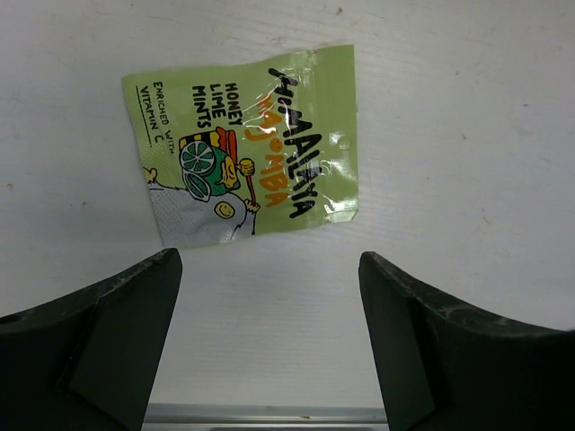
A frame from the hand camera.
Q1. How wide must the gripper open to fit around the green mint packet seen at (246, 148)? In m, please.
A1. It's about 0.108 meters across.

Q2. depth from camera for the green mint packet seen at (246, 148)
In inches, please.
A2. Close to 6.7 inches.

